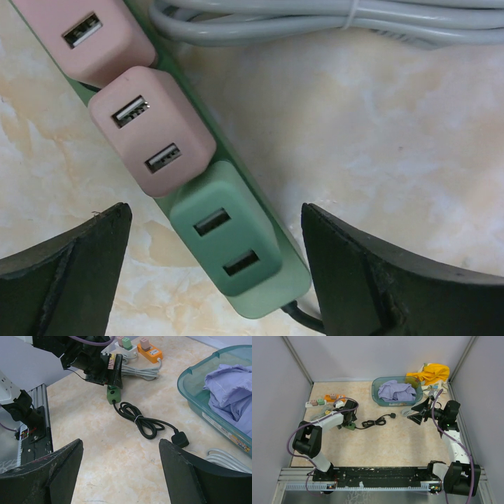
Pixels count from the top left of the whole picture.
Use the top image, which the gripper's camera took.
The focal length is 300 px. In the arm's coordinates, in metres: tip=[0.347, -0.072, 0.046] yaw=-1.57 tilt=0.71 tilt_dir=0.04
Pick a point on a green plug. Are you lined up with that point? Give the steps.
Green plug: pixel (225, 241)
Going straight down, the gripper lands at: (213, 206)
Gap right in the image ≈ 0.005 m
Gap up in the image ≈ 0.002 m
Image right, in the arm's axes = (cos(yaw), sin(yaw)) = (cos(-1.57), sin(-1.57)) = (0.001, -1.000)
Image up, in the arm's axes = (-sin(yaw), cos(yaw)) = (1.000, 0.001)
Move = gap right × image right + gap up × image up = 0.005 × (0.001, -1.000) + 0.002 × (1.000, 0.001) = (0.002, -0.005) m
Goal = tip + move = (0.347, -0.072) + (0.002, -0.005) = (0.349, -0.077) m
Distance to move = √(0.002² + (-0.005)²) = 0.005 m
Lined up (within 0.02 m)? 0.005 < 0.02, so yes
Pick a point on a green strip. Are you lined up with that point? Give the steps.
Green strip: pixel (269, 302)
Going straight down, the gripper lands at: (213, 206)
Gap right in the image ≈ 0.030 m
Gap up in the image ≈ -0.054 m
Image right, in the arm's axes = (cos(yaw), sin(yaw)) = (cos(-1.57), sin(-1.57)) = (0.001, -1.000)
Image up, in the arm's axes = (-sin(yaw), cos(yaw)) = (1.000, 0.001)
Move = gap right × image right + gap up × image up = 0.030 × (0.001, -1.000) + (-0.054) × (1.000, 0.001) = (-0.054, -0.030) m
Goal = tip + move = (0.347, -0.072) + (-0.054, -0.030) = (0.293, -0.102) m
Distance to move = √((-0.054)² + (-0.030)²) = 0.062 m
Lined up (within 0.02 m)? 0.062 ≥ 0.02, so no
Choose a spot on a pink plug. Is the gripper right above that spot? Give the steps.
Pink plug: pixel (149, 141)
Going straight down, the gripper lands at: (213, 206)
Gap right in the image ≈ -0.019 m
Gap up in the image ≈ 0.036 m
Image right, in the arm's axes = (cos(yaw), sin(yaw)) = (cos(-1.57), sin(-1.57)) = (0.001, -1.000)
Image up, in the arm's axes = (-sin(yaw), cos(yaw)) = (1.000, 0.001)
Move = gap right × image right + gap up × image up = -0.019 × (0.001, -1.000) + 0.036 × (1.000, 0.001) = (0.036, 0.019) m
Goal = tip + move = (0.347, -0.072) + (0.036, 0.019) = (0.383, -0.053) m
Distance to move = √(0.036² + 0.019²) = 0.041 m
Lined up (within 0.02 m)? 0.041 ≥ 0.02, so no
